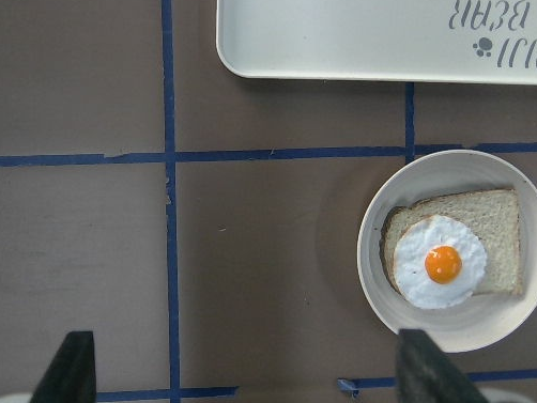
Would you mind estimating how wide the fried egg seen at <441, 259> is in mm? That'd be about 89 mm.
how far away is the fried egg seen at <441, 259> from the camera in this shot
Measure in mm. Depth: 470 mm.
